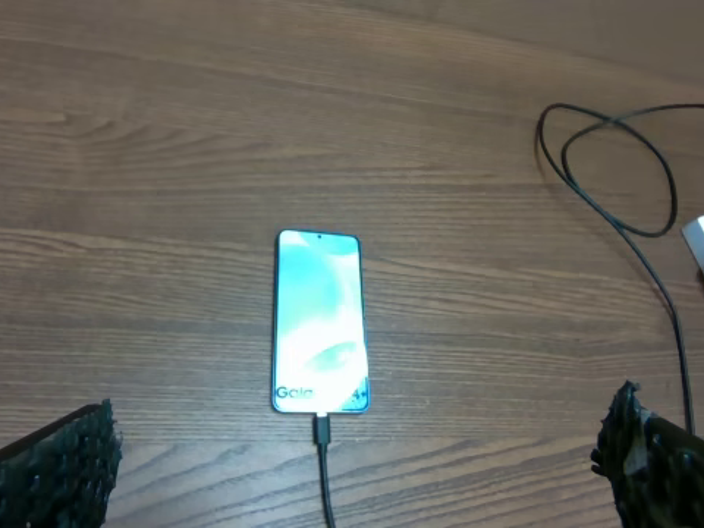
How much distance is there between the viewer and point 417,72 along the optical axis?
58.4 cm

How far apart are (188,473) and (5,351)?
0.153 meters

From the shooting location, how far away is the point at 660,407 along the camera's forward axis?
452mm

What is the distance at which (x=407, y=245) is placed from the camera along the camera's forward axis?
45.9cm

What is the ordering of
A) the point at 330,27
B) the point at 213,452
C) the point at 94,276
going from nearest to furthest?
the point at 213,452 → the point at 94,276 → the point at 330,27

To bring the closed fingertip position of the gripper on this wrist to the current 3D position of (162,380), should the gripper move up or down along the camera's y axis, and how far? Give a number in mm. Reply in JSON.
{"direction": "down", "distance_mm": 51}

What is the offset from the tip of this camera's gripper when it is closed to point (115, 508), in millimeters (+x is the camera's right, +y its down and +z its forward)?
(-150, 123, 205)

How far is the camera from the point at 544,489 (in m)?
0.384

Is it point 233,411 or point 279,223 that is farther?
point 279,223

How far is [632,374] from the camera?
0.460 m

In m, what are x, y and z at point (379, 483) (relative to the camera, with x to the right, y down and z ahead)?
(0.020, 0.162, 0.352)

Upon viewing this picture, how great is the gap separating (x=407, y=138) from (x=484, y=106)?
133 millimetres

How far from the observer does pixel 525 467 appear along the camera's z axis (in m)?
0.388

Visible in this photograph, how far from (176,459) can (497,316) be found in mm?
298

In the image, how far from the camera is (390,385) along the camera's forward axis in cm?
38.9

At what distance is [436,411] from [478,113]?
0.367m

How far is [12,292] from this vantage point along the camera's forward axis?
343 millimetres

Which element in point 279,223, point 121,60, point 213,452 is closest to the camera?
point 213,452

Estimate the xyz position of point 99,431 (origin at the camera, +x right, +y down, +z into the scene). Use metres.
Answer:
(-0.044, 0.029, 0.082)

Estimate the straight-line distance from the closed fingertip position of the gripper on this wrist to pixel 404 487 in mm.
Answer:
295

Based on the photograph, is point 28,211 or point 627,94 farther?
point 627,94

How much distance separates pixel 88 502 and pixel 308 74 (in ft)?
1.696

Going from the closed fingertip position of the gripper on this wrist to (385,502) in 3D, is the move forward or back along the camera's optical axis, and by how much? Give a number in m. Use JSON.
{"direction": "forward", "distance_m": 0.251}

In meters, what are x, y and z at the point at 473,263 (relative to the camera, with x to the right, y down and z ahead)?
(0.118, -0.001, 0.469)

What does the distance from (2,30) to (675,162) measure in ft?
2.635

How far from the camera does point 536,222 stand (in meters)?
0.520

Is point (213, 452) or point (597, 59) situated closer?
point (213, 452)
